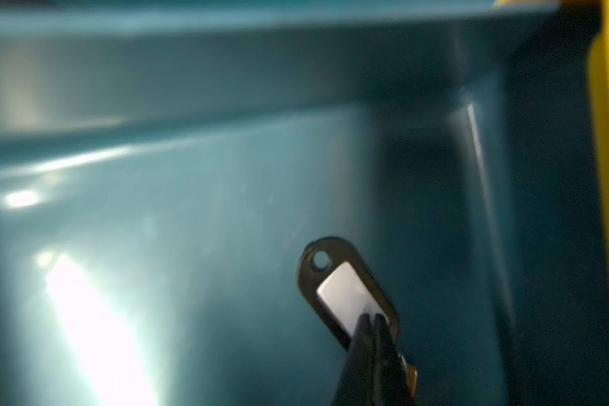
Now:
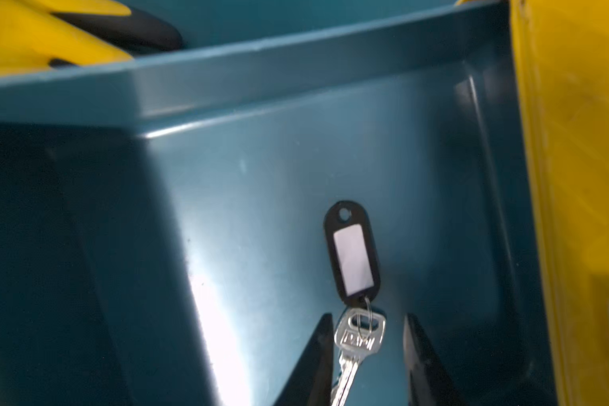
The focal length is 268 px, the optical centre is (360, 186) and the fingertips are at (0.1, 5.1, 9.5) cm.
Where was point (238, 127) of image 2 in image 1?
[149, 163]
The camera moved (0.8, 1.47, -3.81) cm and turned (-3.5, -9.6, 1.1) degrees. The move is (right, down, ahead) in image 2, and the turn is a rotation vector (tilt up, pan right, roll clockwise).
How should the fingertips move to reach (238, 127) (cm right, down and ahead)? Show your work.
Same point in image 1: (149, 163)
Lens distortion: small
With the camera's turn undone = (149, 163) rotated by (3.5, 9.6, -1.1) degrees = (212, 153)
Shift in x = 212 - 238 = -26 px
Pixels from centre = 212 - 360 = -148 px
Depth = (focal length × move right - pixels from centre × move ahead) / shift = (268 × 0.8 - (-148) × (-3.81)) / (-26) = (214.4 - 563.88) / (-26) = -349.48 / (-26) = 13.4 cm
Right of the camera ≈ -6.2 cm
Down from the camera ≈ -2.7 cm
Offset = (right, down, depth) - fingertips = (-6.2, -2.7, 13.4) - (0.1, 5.1, 9.5) = (-6.3, -7.8, 3.9) cm
Would the fingertips close on that exact spot? no
